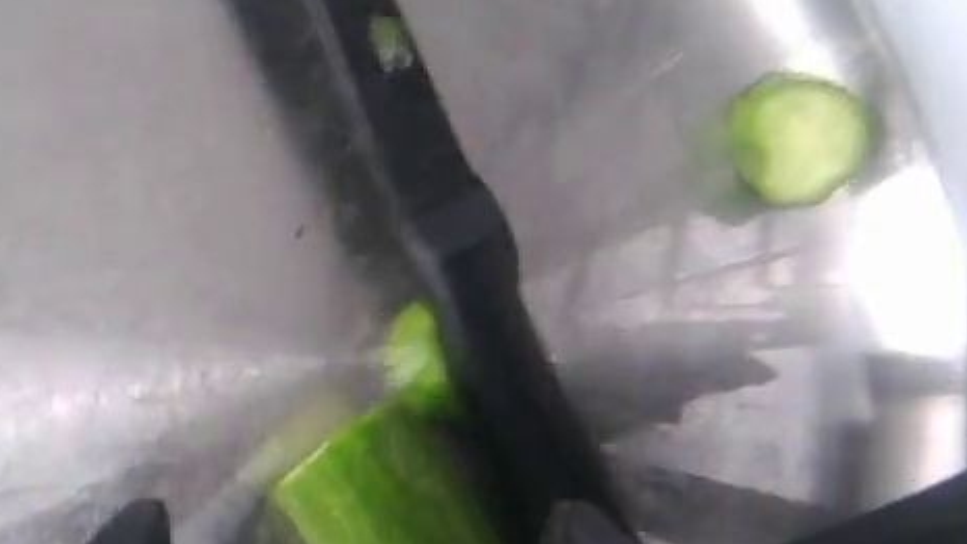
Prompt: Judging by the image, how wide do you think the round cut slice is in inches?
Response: around 1.3 in

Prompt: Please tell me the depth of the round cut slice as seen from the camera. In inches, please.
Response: around 8.3 in

